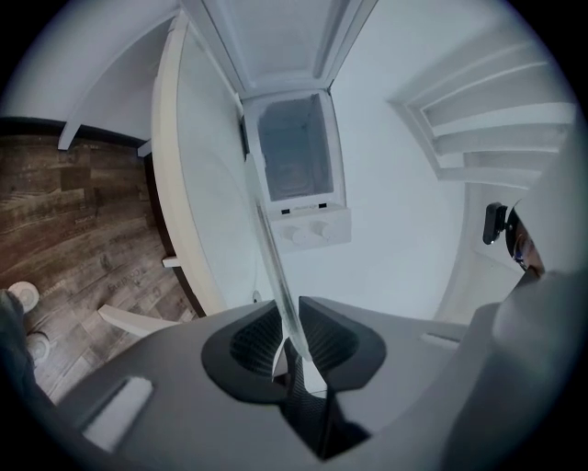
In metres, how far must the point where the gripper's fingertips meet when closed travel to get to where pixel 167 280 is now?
1.051

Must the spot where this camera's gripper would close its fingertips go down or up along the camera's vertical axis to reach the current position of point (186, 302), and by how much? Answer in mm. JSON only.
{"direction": "down", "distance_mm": 469}

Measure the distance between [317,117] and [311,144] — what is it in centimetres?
8.4

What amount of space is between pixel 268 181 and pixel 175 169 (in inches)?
10.46

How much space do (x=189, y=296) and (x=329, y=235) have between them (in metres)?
1.110

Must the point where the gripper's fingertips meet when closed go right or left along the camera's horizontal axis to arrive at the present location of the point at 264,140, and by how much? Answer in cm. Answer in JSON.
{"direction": "left", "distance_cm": 8.3}

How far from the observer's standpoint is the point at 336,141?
12.27 inches

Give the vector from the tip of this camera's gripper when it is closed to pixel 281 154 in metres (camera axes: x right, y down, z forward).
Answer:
(-0.038, -0.264, 0.230)

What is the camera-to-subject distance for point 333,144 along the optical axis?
316 millimetres

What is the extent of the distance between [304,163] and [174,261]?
0.999 metres

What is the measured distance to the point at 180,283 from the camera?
2.664 feet

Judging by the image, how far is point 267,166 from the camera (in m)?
0.342

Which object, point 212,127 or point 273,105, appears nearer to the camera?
point 212,127

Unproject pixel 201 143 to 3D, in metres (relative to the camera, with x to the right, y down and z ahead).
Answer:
(-0.117, -0.116, 0.141)

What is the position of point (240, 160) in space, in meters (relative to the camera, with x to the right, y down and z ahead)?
(-0.127, -0.175, 0.301)

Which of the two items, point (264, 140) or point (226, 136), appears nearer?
point (226, 136)

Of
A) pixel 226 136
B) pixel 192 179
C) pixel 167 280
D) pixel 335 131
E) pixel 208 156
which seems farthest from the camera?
pixel 167 280

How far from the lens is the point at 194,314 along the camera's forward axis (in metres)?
0.875

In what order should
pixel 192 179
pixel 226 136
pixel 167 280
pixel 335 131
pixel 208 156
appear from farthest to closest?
pixel 167 280
pixel 335 131
pixel 226 136
pixel 208 156
pixel 192 179

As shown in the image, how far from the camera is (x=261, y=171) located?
1.103 feet

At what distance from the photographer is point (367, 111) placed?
571 mm

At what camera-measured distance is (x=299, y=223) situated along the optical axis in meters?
0.347

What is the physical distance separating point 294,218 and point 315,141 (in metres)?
0.220

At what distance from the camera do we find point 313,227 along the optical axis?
35.0 centimetres

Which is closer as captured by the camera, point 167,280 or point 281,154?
point 281,154

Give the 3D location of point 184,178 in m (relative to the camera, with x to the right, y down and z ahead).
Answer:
(-0.105, -0.052, 0.109)

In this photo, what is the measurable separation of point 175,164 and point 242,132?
1.010 feet
